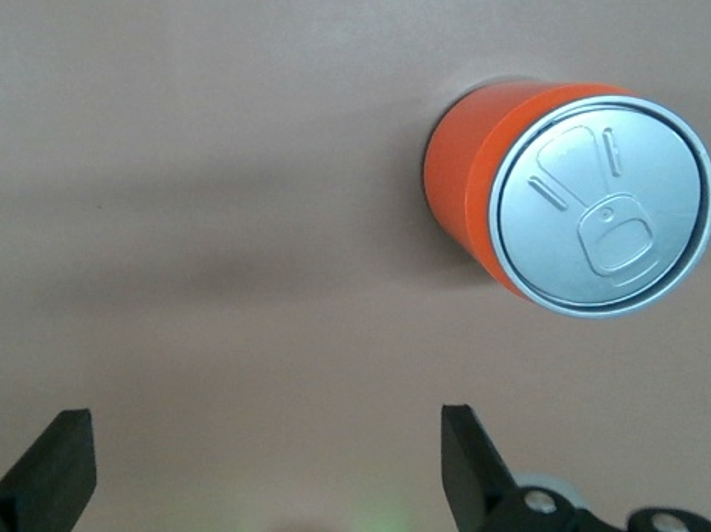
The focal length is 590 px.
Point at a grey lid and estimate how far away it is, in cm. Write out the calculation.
Pixel: (603, 206)
Endpoints: (603, 96), (603, 316)
Size in pixels = 316 − 96 = 220 px
Real size ≈ 16.4 cm
Distance from the camera = focal length × real size / size in pixels = 590 × 16.4 / 220 = 44.0 cm
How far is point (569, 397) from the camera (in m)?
0.676
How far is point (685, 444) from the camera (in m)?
0.687
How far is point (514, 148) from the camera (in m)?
0.414
